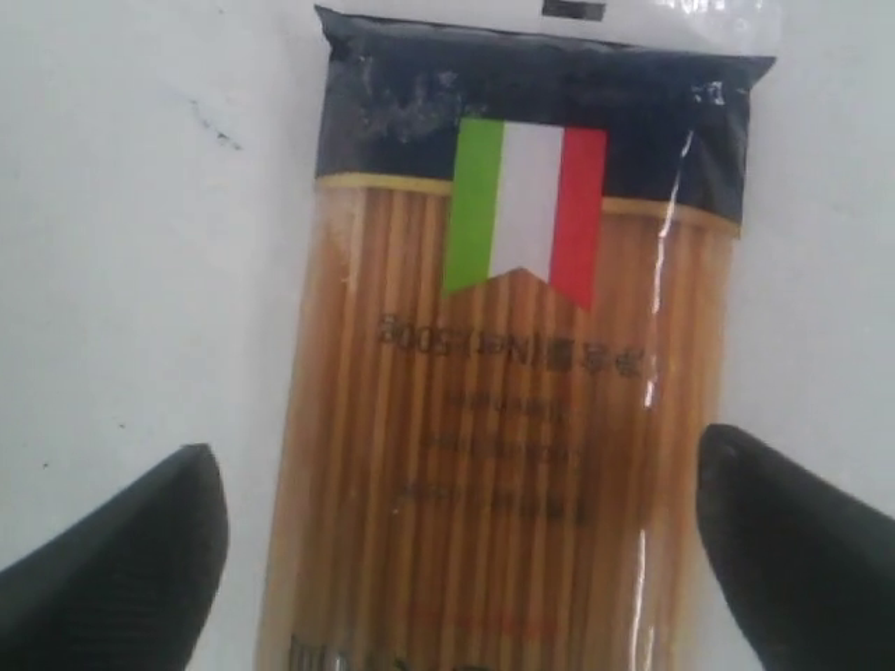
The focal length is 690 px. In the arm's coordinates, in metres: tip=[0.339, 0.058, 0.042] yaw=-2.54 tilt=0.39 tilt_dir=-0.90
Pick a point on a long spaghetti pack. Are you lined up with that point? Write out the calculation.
Long spaghetti pack: at (518, 420)
Where the gripper would land: (454, 486)
Offset right in the image ≈ 0.011 m
Offset up in the image ≈ 0.013 m
Image right, in the arm's axes = (cos(yaw), sin(yaw)) = (cos(-2.54), sin(-2.54)) = (-0.824, -0.566)
Image up, in the arm's axes = (-sin(yaw), cos(yaw)) = (0.566, -0.824)
Move = offset right × image right + offset up × image up = 0.011 × (-0.824, -0.566) + 0.013 × (0.566, -0.824) = (-0.002, -0.017) m
Goal = tip + move = (0.339, 0.058) + (-0.002, -0.017) = (0.337, 0.041) m
Length of the move = √((-0.002)² + (-0.017)²) = 0.017 m
Lined up (within 0.02 m)? 0.017 < 0.02, so yes
